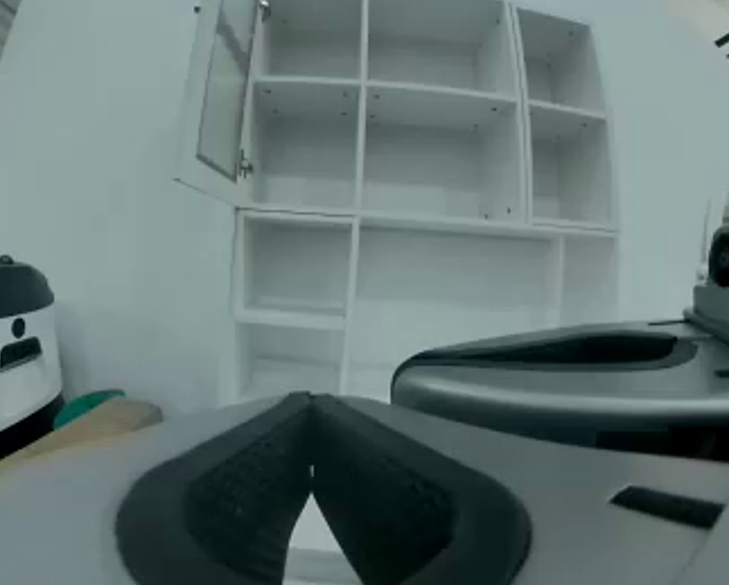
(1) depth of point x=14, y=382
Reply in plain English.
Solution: The depth is 0.608 m.
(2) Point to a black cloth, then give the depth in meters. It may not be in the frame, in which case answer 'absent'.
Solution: absent
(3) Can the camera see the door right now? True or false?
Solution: True
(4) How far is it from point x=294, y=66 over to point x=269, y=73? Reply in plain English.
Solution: 0.096 m or so.
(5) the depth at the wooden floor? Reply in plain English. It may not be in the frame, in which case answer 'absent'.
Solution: absent
